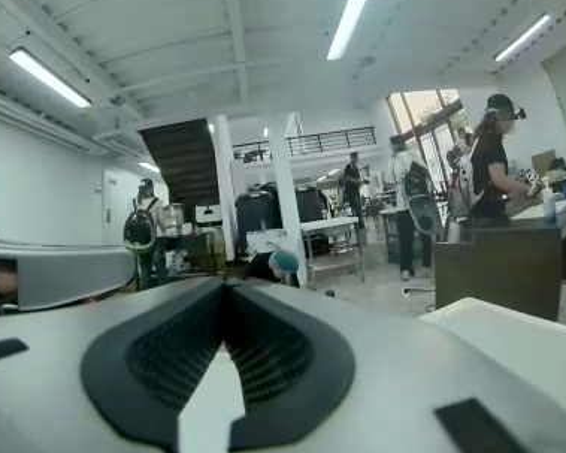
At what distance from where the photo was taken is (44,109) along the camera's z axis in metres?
1.73

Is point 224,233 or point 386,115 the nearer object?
point 224,233

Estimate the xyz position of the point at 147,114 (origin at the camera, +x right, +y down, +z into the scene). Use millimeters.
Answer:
(-1993, -1611, 2648)

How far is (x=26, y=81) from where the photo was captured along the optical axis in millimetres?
1134

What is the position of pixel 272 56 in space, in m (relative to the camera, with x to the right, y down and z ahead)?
(-0.028, -1.948, 2.161)

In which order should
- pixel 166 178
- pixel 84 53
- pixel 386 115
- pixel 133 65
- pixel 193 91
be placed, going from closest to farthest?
pixel 84 53
pixel 133 65
pixel 193 91
pixel 166 178
pixel 386 115

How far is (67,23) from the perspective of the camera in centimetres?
80.8

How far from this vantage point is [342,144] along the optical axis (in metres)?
6.17

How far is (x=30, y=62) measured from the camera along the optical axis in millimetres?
758

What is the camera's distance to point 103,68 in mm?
1522

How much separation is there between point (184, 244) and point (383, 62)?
3.34 metres

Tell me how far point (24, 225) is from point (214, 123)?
10.581 feet

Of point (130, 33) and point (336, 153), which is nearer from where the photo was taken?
point (130, 33)

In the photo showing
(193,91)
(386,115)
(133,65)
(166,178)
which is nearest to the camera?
(133,65)

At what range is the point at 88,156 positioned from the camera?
120.93 inches

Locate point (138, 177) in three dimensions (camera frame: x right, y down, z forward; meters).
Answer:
(-3.417, -1.043, 4.559)

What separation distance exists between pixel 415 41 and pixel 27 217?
226.71 inches

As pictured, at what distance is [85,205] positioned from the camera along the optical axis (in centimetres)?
312.2

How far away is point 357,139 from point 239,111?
405.1 cm

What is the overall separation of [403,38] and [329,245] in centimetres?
284.0

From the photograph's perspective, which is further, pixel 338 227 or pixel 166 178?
pixel 166 178

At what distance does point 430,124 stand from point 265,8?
506.5 cm

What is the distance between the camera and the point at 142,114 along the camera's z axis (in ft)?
8.29
